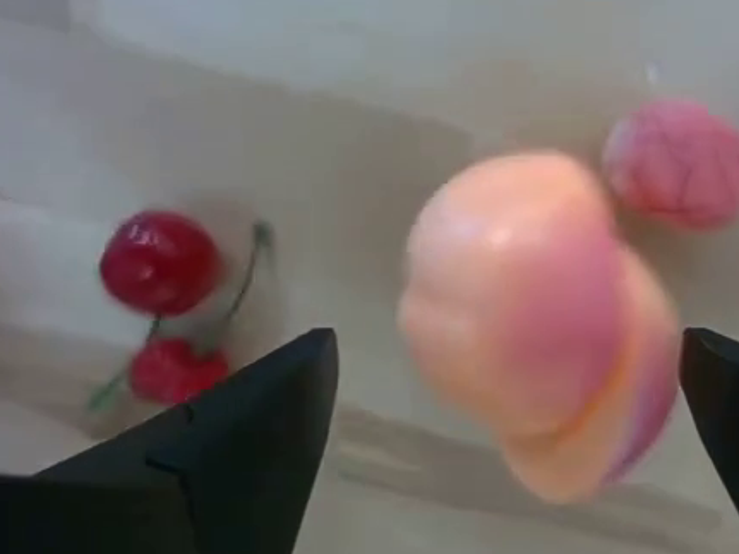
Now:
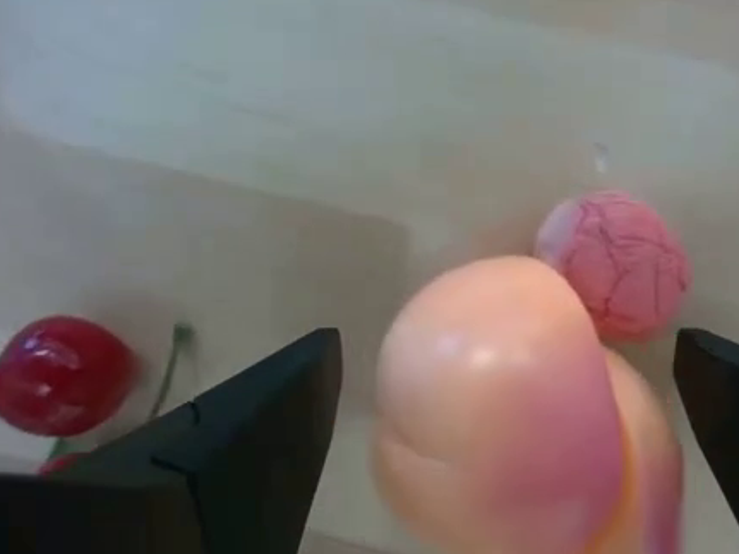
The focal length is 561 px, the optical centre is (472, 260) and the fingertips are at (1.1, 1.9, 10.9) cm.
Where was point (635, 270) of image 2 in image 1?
[699, 168]
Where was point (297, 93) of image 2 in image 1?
[370, 8]
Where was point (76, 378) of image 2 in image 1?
[172, 265]
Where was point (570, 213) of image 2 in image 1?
[634, 119]
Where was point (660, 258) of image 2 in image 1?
[723, 156]
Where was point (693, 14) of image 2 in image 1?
out of view
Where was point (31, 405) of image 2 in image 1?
[137, 286]
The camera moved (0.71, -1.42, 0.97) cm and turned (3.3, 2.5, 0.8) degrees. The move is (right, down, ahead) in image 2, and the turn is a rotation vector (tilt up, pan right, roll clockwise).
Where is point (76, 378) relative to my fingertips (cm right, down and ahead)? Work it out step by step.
Same point in image 1: (172, 265)
Lens distortion: small
Corrected for the turn = (172, 265) rotated by (-3.3, -2.5, -0.8) degrees = (139, 302)
Disparity in y = 302 - 378 = -76 px
Pixels from centre = 302 - 260 = 42 px
Depth = (focal length * move down - pixels from centre * move ahead) / disparity = (561 * (-1.42) - 42 * 0.97) / (-76) = (-796.62 - 40.74) / (-76) = -837.36 / (-76) = 11.0 cm
Right of the camera = (x - centre x) * depth / focal length = (76 - 472) * 11.0 / 561 = -7.8 cm
Down from the camera = (y - centre y) * depth / focal length = (378 - 260) * 11.0 / 561 = 2.3 cm
From the fingertips = (right, down, depth) - fingertips = (-7.8, 2.3, 11.0) - (1.1, 1.9, 10.9) = (-8.9, 0.4, 0.1) cm
Would the fingertips close on that exact spot? no
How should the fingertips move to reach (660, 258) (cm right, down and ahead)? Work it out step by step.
Same point in image 1: (723, 156)
Lens distortion: small
Corrected for the turn = (723, 156) rotated by (-3.3, -2.5, -0.8) degrees = (691, 187)
Disparity in y = 187 - 258 = -71 px
Pixels from centre = 187 - 260 = -73 px
Depth = (focal length * move down - pixels from centre * move ahead) / disparity = (561 * (-1.42) - (-73) * 0.97) / (-71) = (-796.62 - (-70.81)) / (-71) = -725.81 / (-71) = 10.2 cm
Right of the camera = (x - centre x) * depth / focal length = (660 - 472) * 10.2 / 561 = 3.4 cm
Down from the camera = (y - centre y) * depth / focal length = (258 - 260) * 10.2 / 561 = 0.0 cm
From the fingertips = (right, down, depth) - fingertips = (3.4, 0.0, 10.2) - (1.1, 1.9, 10.9) = (2.3, -1.9, -0.7) cm
Would the fingertips close on that exact spot? no
